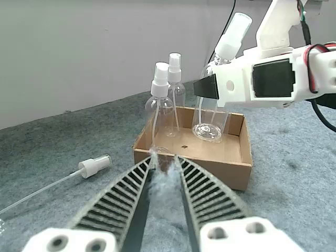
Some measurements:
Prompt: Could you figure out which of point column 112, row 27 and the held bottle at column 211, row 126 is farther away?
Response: point column 112, row 27

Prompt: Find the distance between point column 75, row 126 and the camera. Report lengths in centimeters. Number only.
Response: 44.2

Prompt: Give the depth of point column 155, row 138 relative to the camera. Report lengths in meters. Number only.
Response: 0.375

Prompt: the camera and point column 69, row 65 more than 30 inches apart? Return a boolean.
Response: False

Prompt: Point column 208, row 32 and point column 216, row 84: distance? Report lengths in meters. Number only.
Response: 0.501

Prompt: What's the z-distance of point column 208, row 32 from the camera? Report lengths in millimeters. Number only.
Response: 663

